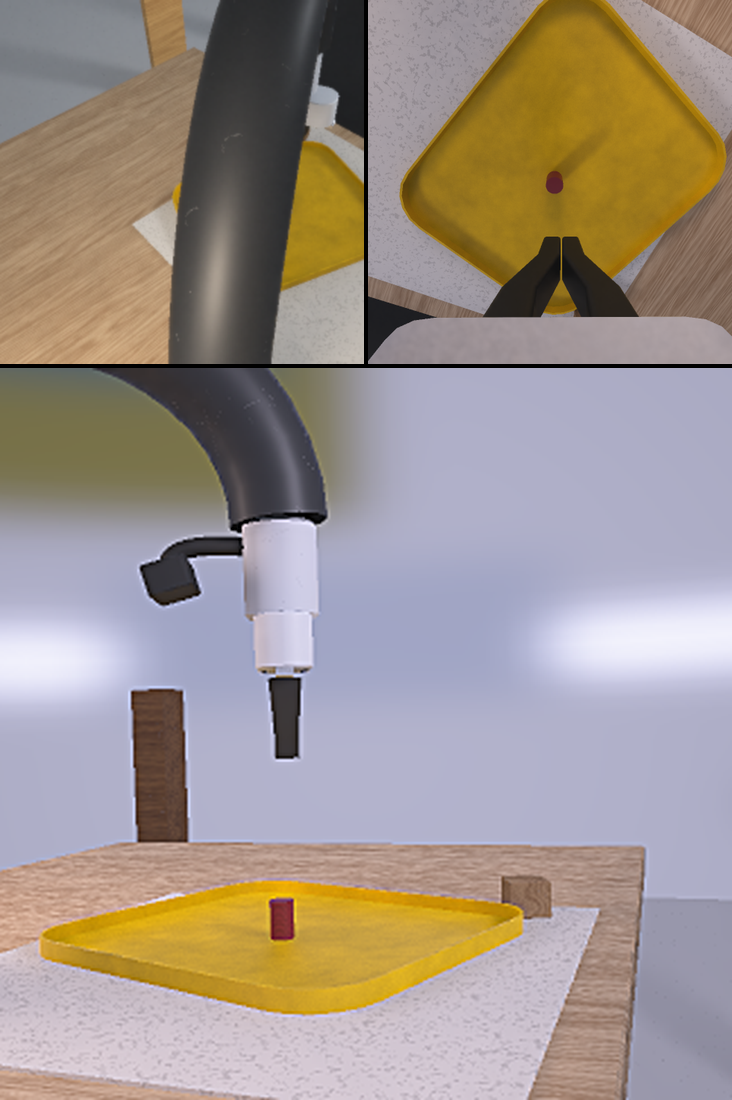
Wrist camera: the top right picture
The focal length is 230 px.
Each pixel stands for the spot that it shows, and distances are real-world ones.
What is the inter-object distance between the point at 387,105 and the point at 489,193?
13.7cm

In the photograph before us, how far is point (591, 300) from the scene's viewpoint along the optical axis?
8.3 centimetres

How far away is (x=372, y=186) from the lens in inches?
10.73

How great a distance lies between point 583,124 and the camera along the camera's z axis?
245 mm

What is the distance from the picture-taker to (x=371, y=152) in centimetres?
26.2

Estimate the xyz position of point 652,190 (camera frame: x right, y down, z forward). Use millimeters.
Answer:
(123, 11, 263)

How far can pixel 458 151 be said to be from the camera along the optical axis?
257mm

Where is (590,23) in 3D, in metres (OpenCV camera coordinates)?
(0.040, -0.154, 0.219)

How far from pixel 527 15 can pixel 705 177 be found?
25.9cm

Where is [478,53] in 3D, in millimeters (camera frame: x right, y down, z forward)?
(-70, -128, 232)

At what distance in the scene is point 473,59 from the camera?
0.234m

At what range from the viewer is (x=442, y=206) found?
0.274 metres

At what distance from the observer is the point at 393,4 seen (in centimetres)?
22.3

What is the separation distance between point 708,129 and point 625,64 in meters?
0.114

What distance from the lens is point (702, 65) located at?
229mm
